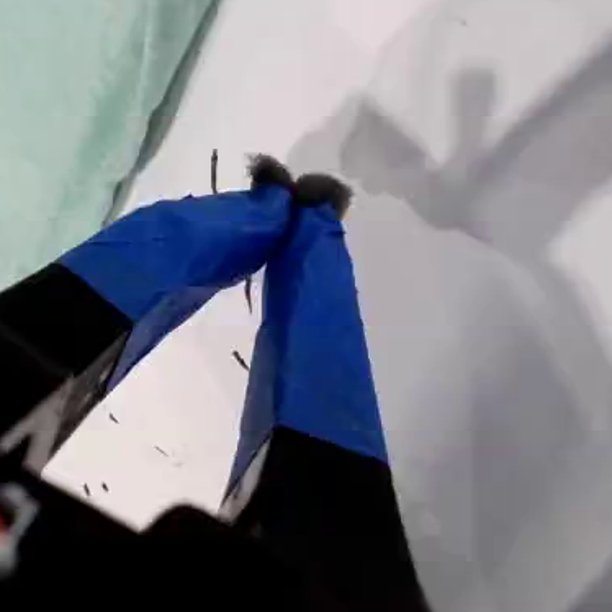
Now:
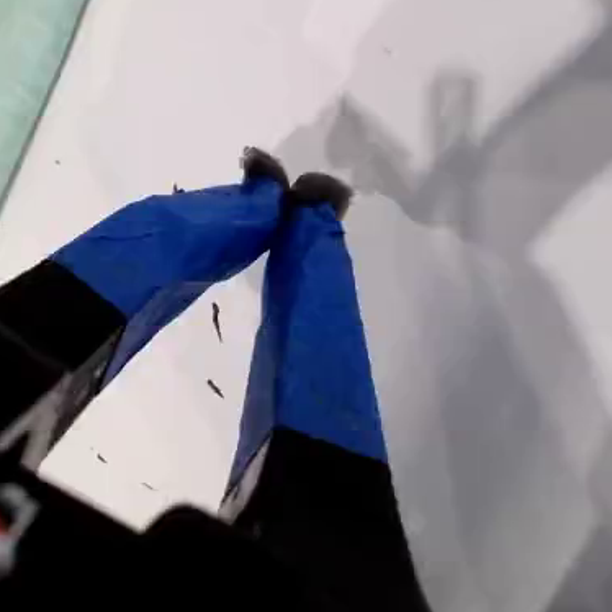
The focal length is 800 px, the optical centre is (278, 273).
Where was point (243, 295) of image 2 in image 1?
hidden
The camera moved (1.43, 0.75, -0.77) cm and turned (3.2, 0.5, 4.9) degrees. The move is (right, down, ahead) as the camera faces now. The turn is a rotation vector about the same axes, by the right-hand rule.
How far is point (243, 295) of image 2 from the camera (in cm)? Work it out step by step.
Match in image 1: hidden, so can't triangulate
Depth by eye ≈ 22.6 cm
